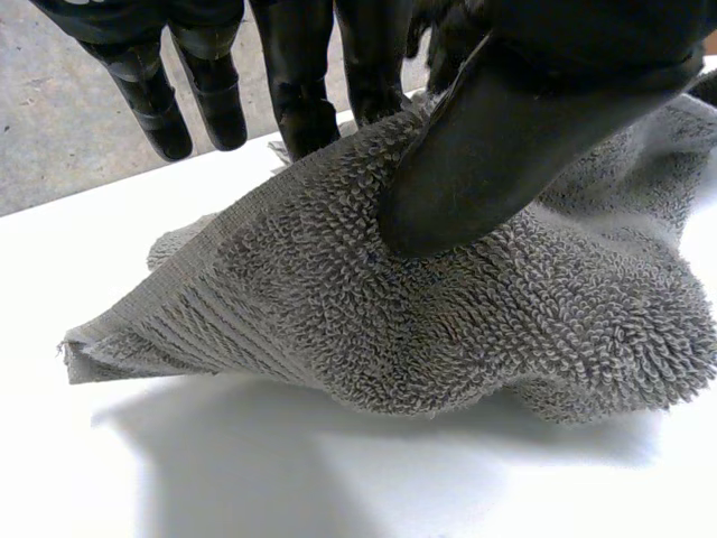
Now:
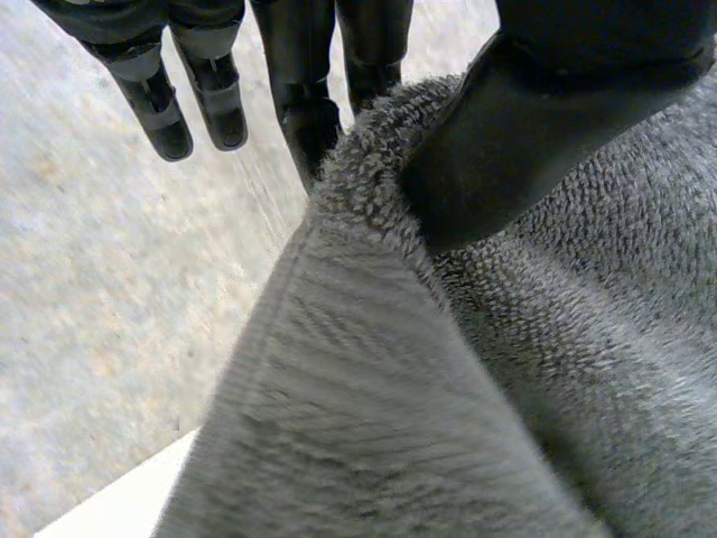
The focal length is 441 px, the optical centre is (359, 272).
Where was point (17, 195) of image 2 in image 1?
out of view
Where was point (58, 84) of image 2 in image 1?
out of view
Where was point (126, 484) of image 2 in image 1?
out of view
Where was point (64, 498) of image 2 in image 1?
out of view
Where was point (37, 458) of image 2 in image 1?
out of view
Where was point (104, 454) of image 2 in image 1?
out of view
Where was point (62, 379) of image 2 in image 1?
out of view
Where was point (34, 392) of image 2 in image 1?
out of view
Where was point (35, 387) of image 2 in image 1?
out of view
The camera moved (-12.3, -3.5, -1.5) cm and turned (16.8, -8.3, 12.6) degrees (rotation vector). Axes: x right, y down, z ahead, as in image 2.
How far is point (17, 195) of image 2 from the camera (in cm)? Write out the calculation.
In image 1: out of view, so can't triangulate
Estimated depth ≈ 54.9 cm
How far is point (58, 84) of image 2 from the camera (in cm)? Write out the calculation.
In image 1: out of view, so can't triangulate
Estimated depth ≈ 56.2 cm
